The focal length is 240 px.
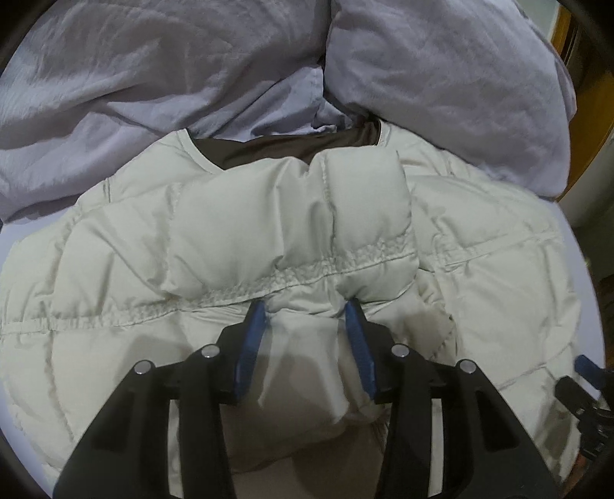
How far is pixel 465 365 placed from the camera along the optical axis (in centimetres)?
6.3

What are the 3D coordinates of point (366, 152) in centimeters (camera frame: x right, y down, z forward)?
(3.0, -4.9, 10.8)

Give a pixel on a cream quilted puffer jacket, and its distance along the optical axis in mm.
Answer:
(292, 215), 105 mm

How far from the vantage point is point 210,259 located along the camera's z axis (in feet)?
0.351

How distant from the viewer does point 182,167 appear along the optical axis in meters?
0.164

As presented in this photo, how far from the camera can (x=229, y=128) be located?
20.6 centimetres

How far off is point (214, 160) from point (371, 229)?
0.483 ft

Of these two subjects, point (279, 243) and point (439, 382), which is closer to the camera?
point (439, 382)

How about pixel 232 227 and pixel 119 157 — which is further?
pixel 119 157

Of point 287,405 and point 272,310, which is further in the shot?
point 272,310

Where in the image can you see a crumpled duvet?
[127,85]

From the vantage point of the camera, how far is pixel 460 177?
22.0cm

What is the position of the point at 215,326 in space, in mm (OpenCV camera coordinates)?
(-46, 39, 110)

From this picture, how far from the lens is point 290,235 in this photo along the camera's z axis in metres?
0.105

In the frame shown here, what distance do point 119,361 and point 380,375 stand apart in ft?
0.430

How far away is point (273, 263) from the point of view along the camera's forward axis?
109 mm

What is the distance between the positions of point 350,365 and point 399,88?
0.810 feet

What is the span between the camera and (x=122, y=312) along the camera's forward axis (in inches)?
4.12

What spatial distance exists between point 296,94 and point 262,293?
0.212m
